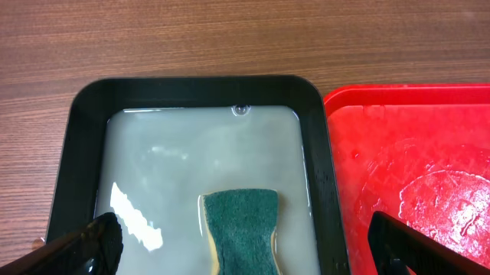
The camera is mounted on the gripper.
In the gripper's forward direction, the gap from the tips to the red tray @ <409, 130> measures 5.4 in.
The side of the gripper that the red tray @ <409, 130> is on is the right.
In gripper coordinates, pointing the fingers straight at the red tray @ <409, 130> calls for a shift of 6.0 in right and 0.9 in down.
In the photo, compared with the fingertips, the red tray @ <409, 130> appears higher.
